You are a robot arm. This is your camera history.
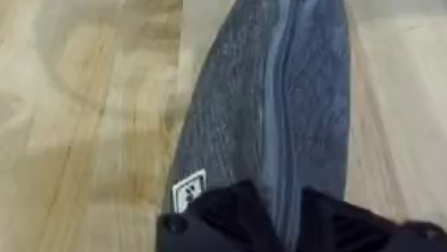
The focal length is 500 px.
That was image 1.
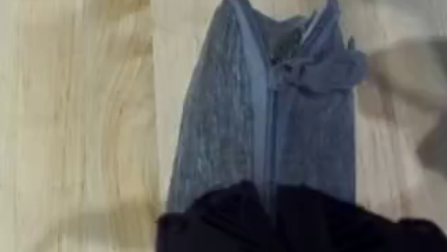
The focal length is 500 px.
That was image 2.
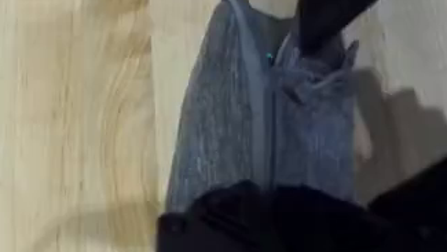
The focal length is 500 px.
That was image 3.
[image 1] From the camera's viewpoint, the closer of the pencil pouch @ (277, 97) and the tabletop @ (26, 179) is the pencil pouch.
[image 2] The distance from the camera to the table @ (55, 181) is 296 mm.
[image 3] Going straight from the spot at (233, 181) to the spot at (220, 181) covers 6 mm.
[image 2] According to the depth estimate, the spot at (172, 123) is 305 mm from the camera.
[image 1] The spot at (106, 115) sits 317 mm from the camera.
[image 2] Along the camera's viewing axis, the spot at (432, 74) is 309 mm out.
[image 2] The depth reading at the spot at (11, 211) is 291 mm.
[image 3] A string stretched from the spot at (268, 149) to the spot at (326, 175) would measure 32 mm.
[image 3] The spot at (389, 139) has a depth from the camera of 298 mm.
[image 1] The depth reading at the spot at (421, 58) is 401 mm.
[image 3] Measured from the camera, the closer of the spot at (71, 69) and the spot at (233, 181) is the spot at (233, 181).
